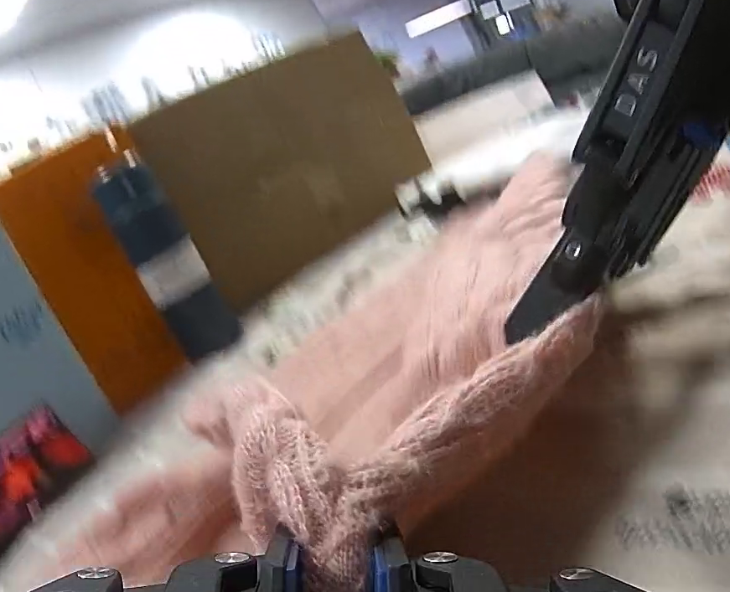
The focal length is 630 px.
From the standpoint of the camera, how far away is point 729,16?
15.6 centimetres

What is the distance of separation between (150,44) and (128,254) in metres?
4.80

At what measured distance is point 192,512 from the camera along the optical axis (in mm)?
265

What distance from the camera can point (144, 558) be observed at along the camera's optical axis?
24.9cm

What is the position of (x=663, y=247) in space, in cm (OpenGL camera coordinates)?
(16.5, 3.1, -32.3)

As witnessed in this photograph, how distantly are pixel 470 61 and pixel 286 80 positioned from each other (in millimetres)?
1656

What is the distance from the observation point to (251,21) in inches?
212.94

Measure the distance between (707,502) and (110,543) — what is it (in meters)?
0.25

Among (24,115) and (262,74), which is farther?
(24,115)

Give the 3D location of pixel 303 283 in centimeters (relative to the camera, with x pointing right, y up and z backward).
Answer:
(-7.0, 1.5, -72.3)

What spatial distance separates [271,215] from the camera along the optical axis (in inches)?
30.61

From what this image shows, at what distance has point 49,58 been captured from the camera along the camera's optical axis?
4.03 m

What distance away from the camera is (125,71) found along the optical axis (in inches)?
175.59

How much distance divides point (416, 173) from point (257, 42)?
5106 mm

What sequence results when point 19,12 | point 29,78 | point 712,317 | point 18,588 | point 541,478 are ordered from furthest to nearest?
point 29,78 > point 19,12 > point 18,588 > point 712,317 > point 541,478

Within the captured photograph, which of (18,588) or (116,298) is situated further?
(116,298)

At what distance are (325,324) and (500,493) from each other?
0.932 ft

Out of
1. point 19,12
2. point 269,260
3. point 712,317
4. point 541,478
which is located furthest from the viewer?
point 19,12

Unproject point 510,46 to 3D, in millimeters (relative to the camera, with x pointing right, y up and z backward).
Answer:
(528, 921, -2138)

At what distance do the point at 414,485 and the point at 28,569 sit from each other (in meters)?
0.33

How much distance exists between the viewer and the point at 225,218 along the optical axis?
2.420 ft

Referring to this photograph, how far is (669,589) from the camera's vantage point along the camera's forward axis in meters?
0.13
